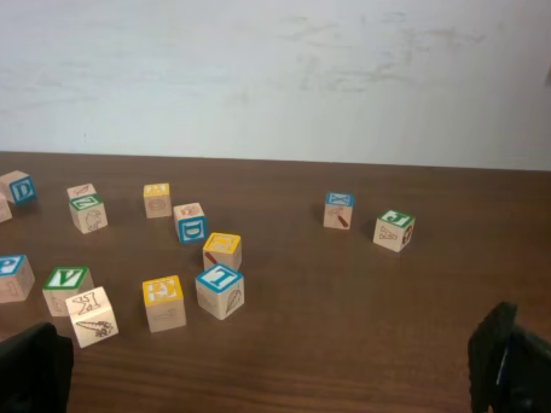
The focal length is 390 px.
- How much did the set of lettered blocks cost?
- Can't tell from the photo.
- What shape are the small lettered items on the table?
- They are cubes.
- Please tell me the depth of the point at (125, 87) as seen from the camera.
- About 599 mm.
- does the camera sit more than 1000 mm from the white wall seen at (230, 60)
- No.
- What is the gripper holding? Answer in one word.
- Nothing
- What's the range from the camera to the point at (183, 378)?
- About 283 mm.
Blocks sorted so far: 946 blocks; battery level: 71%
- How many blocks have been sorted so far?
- 946 blocks
